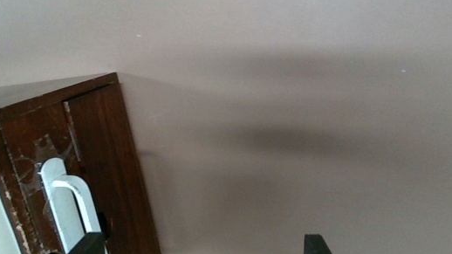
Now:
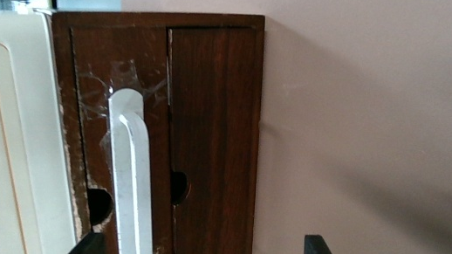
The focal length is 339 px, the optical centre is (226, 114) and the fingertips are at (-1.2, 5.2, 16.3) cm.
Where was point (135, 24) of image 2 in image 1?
[41, 106]
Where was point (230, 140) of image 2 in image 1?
[124, 173]
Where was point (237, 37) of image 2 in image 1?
[107, 92]
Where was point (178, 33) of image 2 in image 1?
[71, 103]
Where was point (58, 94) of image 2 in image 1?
[2, 183]
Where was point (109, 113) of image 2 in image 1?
[44, 184]
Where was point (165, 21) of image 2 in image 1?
[59, 96]
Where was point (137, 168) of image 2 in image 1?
[88, 213]
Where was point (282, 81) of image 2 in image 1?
[147, 114]
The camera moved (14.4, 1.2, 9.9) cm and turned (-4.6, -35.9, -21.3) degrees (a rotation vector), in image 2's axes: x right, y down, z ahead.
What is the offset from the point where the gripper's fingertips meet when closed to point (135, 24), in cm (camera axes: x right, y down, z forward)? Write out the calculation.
Same point in image 1: (41, 106)
Lens distortion: small
Without the rotation = (41, 106) rotated by (4.6, 35.9, 21.3) degrees = (283, 58)
Parallax in x = 283 - 135 = 148 px
Pixels from centre = 283 - 226 = 57 px
Depth = (focal length * move right - pixels from centre * move ahead) / parallax = (339 * 14.4 - 57 * 9.9) / 148 = (4881.6 - 564.3) / 148 = 4317.3 / 148 = 29.2 cm
Right of the camera = (x - centre x) * depth / focal length = (135 - 226) * 29.2 / 339 = -7.8 cm
Down from the camera = (y - centre y) * depth / focal length = (24 - 114) * 29.2 / 339 = -7.8 cm
From the fingertips = (right, down, depth) - fingertips = (-7.8, -7.8, 29.2) - (-1.2, 5.2, 16.3) = (-6.6, -13.0, 12.9) cm
Between the fingers? no
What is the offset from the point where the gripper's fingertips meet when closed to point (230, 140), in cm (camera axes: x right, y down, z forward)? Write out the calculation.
Same point in image 1: (124, 173)
Lens distortion: small
Without the rotation = (124, 173) rotated by (4.6, 35.9, 21.3) degrees = (329, 144)
Parallax in x = 329 - 230 = 99 px
Pixels from centre = 329 - 226 = 103 px
Depth = (focal length * move right - pixels from centre * move ahead) / parallax = (339 * 14.4 - 103 * 9.9) / 99 = (4881.6 - 1019.7) / 99 = 3861.9 / 99 = 39.0 cm
Right of the camera = (x - centre x) * depth / focal length = (230 - 226) * 39.0 / 339 = 0.5 cm
Down from the camera = (y - centre y) * depth / focal length = (140 - 114) * 39.0 / 339 = 3.0 cm
From the fingertips = (right, down, depth) - fingertips = (0.5, 3.0, 39.0) - (-1.2, 5.2, 16.3) = (1.7, -2.2, 22.7) cm
Between the fingers? no
